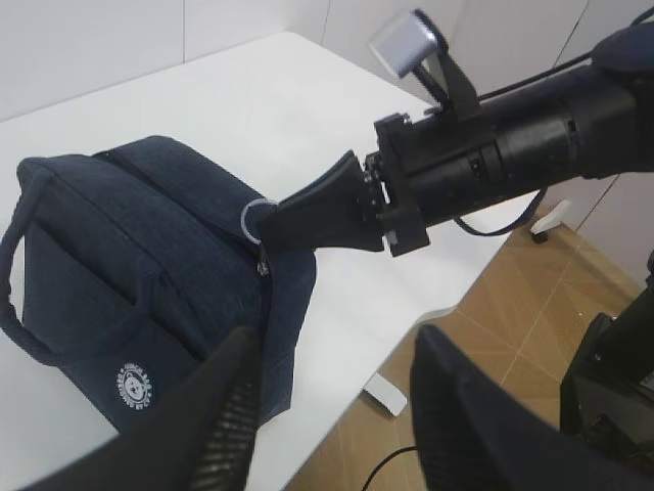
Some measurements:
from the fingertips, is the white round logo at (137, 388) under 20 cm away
No

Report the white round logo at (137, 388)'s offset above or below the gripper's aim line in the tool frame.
Down: 15.8 cm

